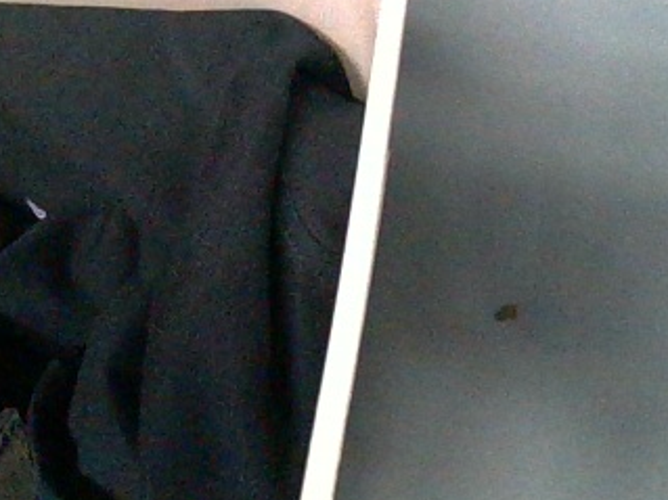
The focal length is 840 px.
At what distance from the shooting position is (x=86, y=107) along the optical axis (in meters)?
0.236

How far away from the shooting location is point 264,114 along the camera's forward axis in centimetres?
20.2

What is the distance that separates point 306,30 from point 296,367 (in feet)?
0.276

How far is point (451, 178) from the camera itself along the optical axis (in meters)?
0.314

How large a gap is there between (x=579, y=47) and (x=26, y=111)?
20.0cm

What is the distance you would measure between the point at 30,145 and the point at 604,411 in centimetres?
21.3

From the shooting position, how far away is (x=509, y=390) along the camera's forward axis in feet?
0.995

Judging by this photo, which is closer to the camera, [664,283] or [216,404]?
[216,404]

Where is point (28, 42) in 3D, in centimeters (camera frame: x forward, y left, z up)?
(24.0, 9.0, 6.1)

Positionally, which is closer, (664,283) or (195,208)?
(195,208)

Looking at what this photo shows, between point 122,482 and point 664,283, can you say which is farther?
point 664,283

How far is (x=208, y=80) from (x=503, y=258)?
0.137 metres

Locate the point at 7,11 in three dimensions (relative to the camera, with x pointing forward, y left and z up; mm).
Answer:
(242, 98, 71)

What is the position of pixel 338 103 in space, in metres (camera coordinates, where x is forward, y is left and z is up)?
(0.203, -0.001, 0.036)

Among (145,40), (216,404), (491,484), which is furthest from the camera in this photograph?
(491,484)

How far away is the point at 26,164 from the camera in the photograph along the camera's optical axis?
0.256 metres

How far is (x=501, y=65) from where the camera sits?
1.043 ft

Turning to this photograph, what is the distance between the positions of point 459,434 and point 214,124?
15.0cm

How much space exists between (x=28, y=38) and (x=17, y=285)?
2.98 inches

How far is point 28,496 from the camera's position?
0.324ft

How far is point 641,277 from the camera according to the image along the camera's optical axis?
0.304 metres

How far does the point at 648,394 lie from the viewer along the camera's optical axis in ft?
0.981

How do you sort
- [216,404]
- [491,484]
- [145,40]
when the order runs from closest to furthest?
[216,404] → [145,40] → [491,484]
